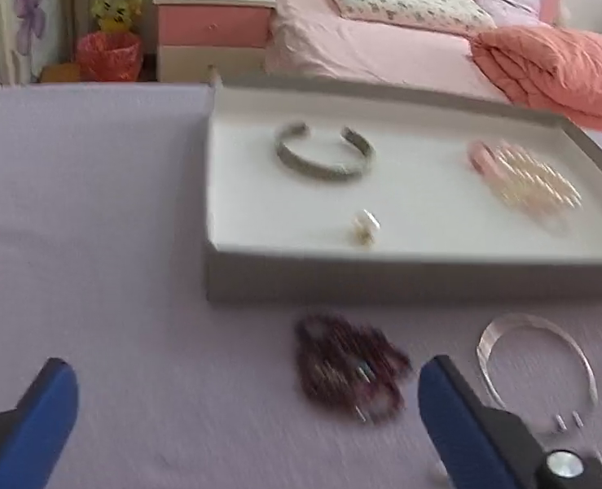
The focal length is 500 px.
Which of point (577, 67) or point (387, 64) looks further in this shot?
point (387, 64)

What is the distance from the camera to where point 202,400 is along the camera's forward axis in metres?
0.19

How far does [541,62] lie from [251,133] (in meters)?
1.18

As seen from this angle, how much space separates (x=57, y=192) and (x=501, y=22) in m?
2.06

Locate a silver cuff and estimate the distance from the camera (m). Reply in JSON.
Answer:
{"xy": [323, 150], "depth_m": 0.349}

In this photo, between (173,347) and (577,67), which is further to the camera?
(577,67)

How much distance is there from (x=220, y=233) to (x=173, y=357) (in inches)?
3.31

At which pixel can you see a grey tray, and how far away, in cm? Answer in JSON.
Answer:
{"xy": [415, 287], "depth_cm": 23.7}

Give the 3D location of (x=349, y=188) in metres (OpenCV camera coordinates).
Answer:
(0.032, -0.036, 0.319)

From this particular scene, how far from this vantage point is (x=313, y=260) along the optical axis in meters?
0.22

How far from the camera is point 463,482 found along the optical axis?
0.281 ft

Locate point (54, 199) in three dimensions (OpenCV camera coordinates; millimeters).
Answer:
(-145, -27, 271)

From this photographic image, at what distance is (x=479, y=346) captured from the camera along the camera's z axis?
0.765 ft

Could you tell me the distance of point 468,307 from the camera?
0.25 m

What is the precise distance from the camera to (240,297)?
228 mm

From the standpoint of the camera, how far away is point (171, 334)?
214 millimetres

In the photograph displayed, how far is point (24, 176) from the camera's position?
28.5 cm

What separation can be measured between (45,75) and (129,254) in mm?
1684

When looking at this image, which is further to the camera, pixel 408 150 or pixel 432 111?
pixel 432 111

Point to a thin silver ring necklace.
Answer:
[538, 368]
